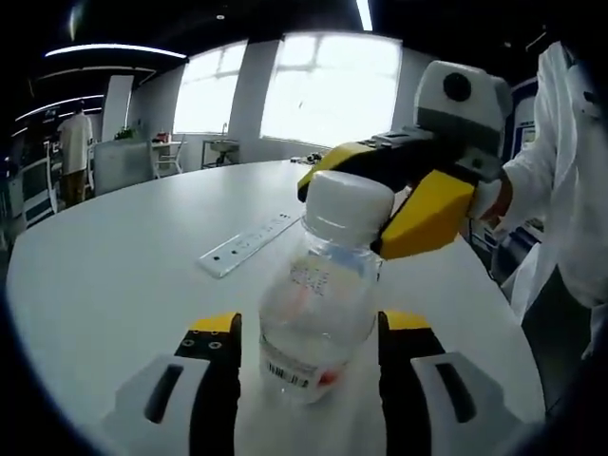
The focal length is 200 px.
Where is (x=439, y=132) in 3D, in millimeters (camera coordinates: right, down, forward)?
(99, -72, 117)

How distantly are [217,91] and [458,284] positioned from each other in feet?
12.907

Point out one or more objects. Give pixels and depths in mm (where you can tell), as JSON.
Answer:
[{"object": "bottle", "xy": [318, 294], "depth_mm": 74}, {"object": "white table", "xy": [104, 275]}, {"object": "flat white strip", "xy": [249, 243], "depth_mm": 343}, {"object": "white cap", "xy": [347, 199], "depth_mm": 73}]

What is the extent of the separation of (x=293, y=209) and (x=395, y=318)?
46.8cm

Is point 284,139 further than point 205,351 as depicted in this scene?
Yes

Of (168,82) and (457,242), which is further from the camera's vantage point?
(168,82)

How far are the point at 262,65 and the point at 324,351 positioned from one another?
3372 millimetres

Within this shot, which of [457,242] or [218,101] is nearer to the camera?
[457,242]

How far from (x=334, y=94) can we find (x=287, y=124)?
778 mm

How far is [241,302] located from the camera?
0.219m

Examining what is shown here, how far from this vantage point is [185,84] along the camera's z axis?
277.8 centimetres

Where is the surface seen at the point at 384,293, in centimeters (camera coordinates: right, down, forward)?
(11.5, 10.3, 28.1)

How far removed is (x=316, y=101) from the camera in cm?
226.6

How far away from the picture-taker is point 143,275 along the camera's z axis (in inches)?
7.94

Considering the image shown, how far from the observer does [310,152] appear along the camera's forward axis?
8.189 feet

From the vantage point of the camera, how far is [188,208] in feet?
1.395

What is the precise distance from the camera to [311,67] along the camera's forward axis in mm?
2111

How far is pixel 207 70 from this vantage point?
8.421 feet
